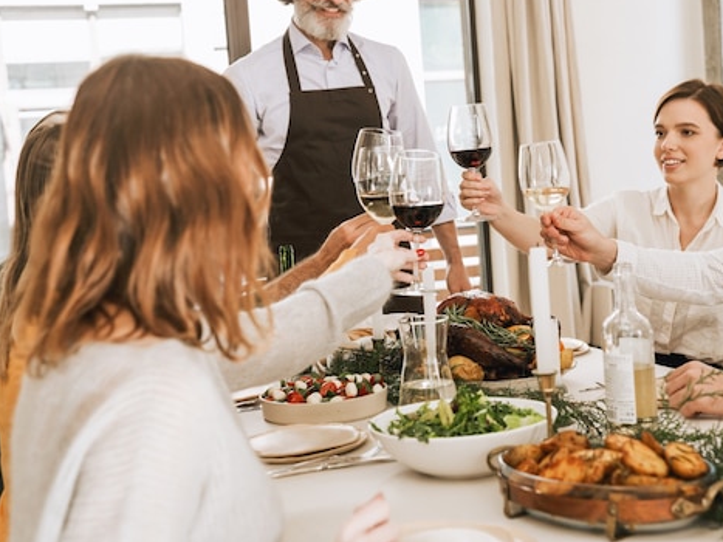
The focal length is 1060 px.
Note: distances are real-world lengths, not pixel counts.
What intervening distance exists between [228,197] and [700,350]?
1.90 m

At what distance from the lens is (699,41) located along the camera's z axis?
4.55 m

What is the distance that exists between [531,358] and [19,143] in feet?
8.80

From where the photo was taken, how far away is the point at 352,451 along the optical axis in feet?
5.41

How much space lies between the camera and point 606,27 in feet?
14.5

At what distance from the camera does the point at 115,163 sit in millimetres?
965

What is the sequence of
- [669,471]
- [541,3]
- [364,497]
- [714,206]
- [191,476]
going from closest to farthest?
[191,476]
[669,471]
[364,497]
[714,206]
[541,3]

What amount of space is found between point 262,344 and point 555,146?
1.01 metres

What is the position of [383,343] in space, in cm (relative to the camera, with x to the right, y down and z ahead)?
(5, 15, 222)

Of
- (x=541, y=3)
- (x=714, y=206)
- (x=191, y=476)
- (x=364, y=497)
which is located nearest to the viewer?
(x=191, y=476)

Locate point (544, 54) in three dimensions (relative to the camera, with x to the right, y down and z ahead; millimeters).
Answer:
(729, -862, 4179)

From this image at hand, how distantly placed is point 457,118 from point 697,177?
2.92 feet

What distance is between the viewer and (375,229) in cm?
209

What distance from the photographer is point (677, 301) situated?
93.3 inches

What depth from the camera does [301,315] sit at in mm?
1429

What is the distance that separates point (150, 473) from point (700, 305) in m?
1.90

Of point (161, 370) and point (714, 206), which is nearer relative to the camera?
point (161, 370)

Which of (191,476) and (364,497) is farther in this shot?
(364,497)

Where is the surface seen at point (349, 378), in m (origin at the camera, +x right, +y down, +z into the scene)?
(-0.02, 0.20, 1.95)

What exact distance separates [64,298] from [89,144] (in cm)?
14

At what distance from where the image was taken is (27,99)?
400cm

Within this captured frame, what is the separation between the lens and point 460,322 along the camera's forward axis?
2.02m

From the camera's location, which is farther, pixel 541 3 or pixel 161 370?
pixel 541 3
